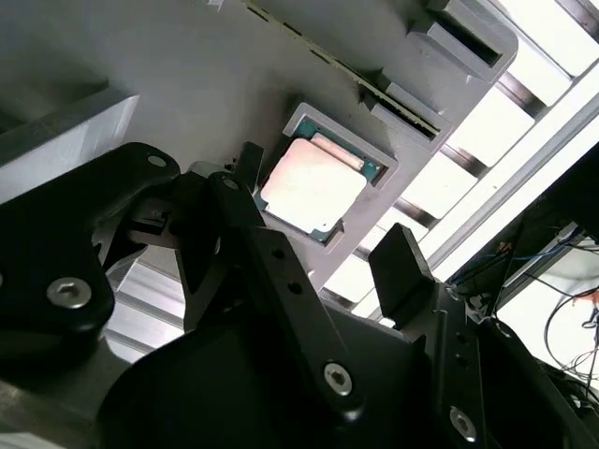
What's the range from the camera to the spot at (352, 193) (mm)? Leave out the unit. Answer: 187
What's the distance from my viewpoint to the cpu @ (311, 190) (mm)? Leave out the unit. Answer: 187
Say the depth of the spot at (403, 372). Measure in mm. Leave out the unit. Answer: 79
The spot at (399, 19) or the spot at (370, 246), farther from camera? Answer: spot at (370, 246)
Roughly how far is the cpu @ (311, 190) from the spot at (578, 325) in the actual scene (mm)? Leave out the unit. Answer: 1454
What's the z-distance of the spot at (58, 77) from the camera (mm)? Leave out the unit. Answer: 175
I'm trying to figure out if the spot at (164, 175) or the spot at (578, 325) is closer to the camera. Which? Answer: spot at (164, 175)
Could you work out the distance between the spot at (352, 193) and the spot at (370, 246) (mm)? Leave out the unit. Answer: 56
